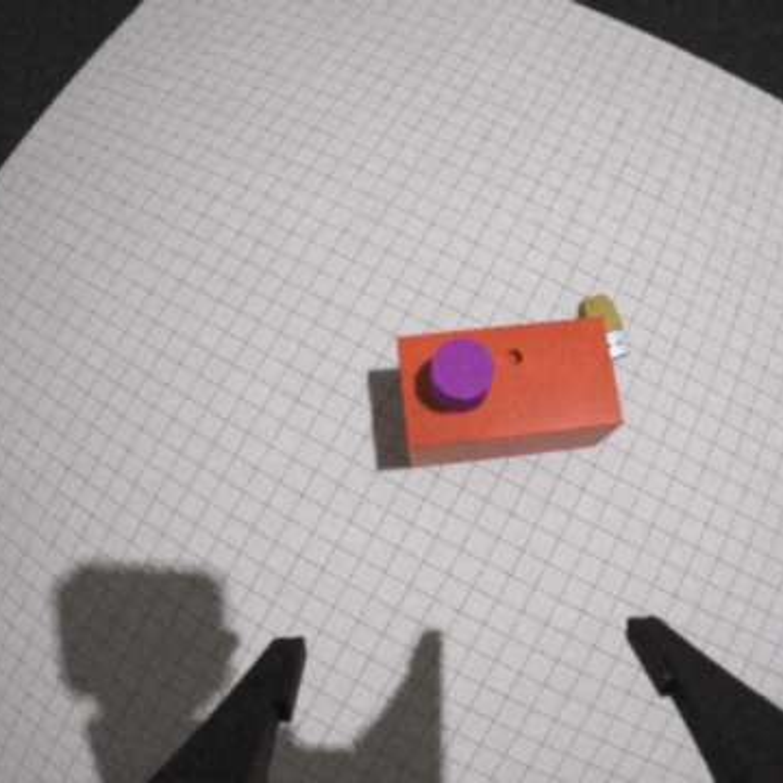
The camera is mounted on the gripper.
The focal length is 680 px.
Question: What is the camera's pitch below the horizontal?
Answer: 75°.

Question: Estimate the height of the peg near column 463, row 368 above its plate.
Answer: 0.8 in.

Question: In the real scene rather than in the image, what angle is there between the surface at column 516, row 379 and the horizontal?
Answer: 0°.

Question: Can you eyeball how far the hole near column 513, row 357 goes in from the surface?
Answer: 0.2 in.

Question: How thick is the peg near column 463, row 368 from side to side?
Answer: 0.9 in.

